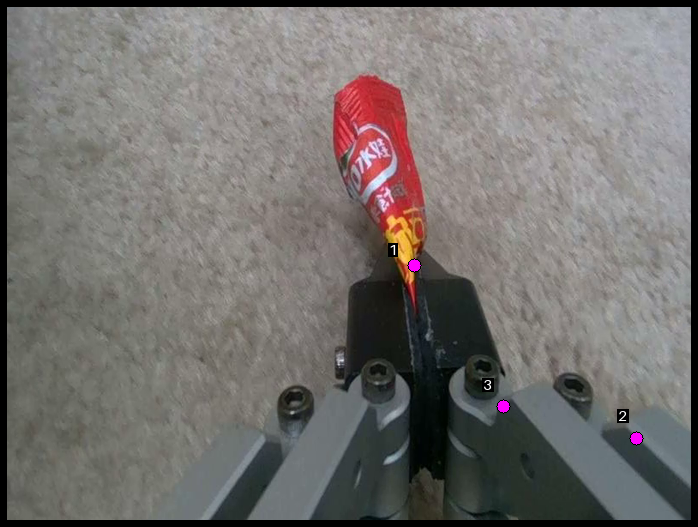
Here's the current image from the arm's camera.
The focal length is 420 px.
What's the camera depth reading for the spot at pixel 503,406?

8.0 cm

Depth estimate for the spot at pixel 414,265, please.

12.2 cm

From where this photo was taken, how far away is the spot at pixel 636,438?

7.0 cm

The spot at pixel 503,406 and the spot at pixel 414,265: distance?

4.8 cm

